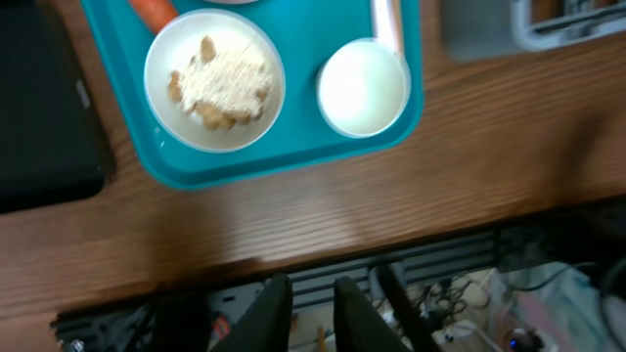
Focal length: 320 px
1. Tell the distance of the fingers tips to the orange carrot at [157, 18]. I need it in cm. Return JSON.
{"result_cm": 27.7}
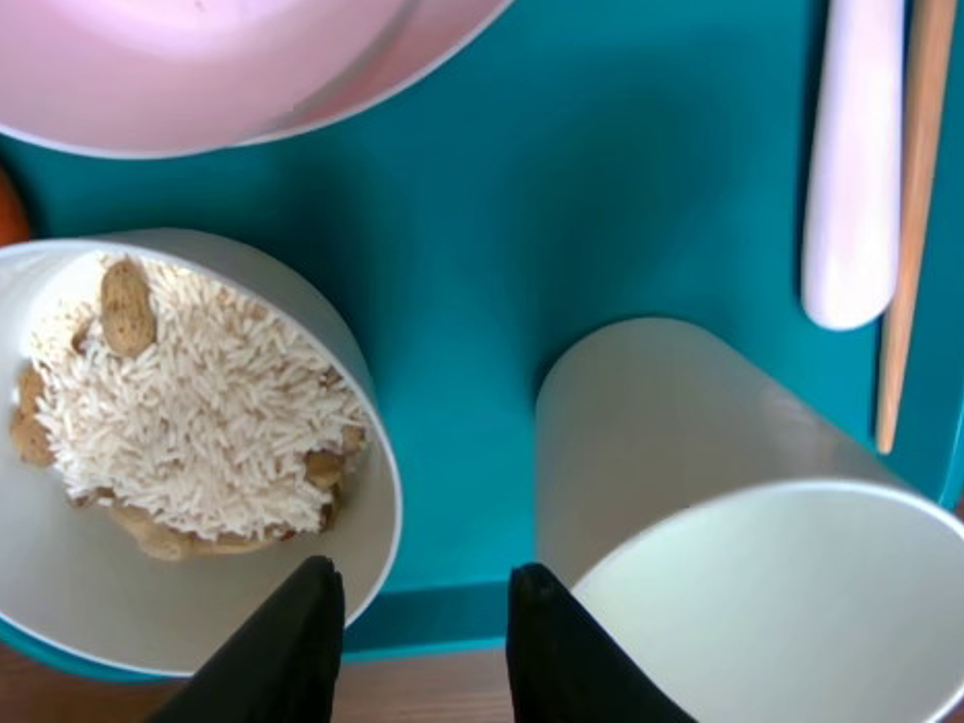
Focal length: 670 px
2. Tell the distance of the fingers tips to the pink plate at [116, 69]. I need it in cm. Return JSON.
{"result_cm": 11.8}
